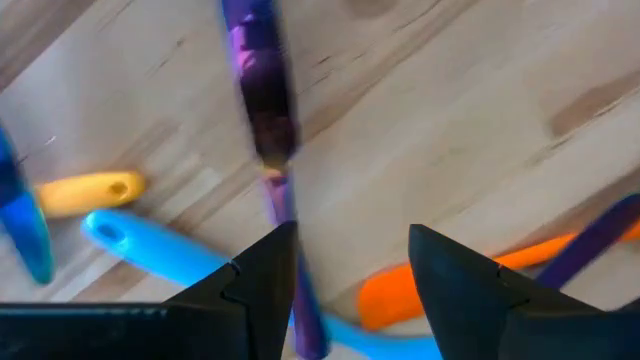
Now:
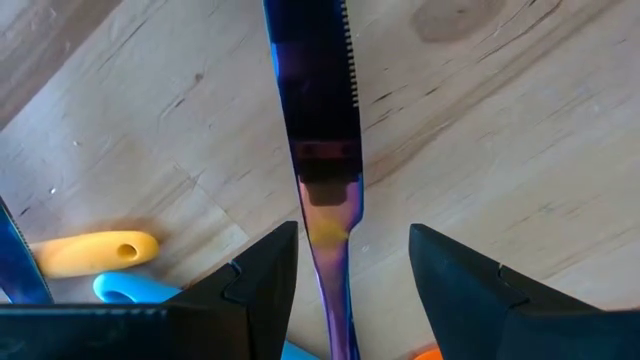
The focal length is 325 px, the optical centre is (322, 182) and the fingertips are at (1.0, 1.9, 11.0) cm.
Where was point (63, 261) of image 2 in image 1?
[61, 199]
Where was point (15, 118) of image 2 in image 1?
[23, 72]
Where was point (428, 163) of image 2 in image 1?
[362, 113]
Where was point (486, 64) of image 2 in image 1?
[399, 35]
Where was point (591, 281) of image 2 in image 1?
[495, 212]
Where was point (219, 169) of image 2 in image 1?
[196, 120]
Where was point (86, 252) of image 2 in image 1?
[81, 191]
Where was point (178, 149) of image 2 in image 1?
[162, 103]
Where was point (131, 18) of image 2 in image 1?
out of view
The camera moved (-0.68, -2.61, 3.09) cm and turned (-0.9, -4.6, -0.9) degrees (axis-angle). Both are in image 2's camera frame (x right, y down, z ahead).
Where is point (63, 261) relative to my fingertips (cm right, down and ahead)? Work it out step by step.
Same point in image 1: (61, 199)
Lens distortion: small
With the camera's turn undone = (61, 199) rotated by (0.9, 4.6, 0.9) degrees = (101, 189)
Shift in y = 189 − 261 = -72 px
Pixels from centre = 189 − 182 = 7 px
Depth = (focal length × move down − pixels from centre × move ahead) / shift = (325 × (-2.61) − 7 × 3.09) / (-72) = (-848.25 − 21.63) / (-72) = -869.88 / (-72) = 12.1 cm
Right of the camera ≈ -9.8 cm
Down from the camera ≈ 3.0 cm
From the fingertips = (right, down, depth) − fingertips = (-9.8, 3.0, 12.1) − (1.0, 1.9, 11.0) = (-10.8, 1.1, 1.1) cm
Is that point where the fingertips would close? no
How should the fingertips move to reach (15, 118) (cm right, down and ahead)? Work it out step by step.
Same point in image 1: (23, 72)
Lens distortion: small
With the camera's turn undone = (23, 72) rotated by (0.9, 4.6, 0.9) degrees = (68, 70)
Shift in x = 68 − 15 = 53 px
Pixels from centre = 68 − 322 = -254 px
Depth = (focal length × move right − pixels from centre × move ahead) / shift = (325 × (-0.68) − (-254) × 3.09) / 53 = (-221 − (-784.86)) / 53 = 563.86 / 53 = 10.6 cm
Right of the camera = (x − centre x) × depth / focal length = (15 − 322) × 10.6 / 325 = -10.0 cm
Down from the camera = (y − centre y) × depth / focal length = (118 − 182) × 10.6 / 325 = -2.1 cm
From the fingertips = (right, down, depth) − fingertips = (-10.0, -2.1, 10.6) − (1.0, 1.9, 11.0) = (-11.0, -4.0, -0.4) cm
Is that point where the fingertips would close? no
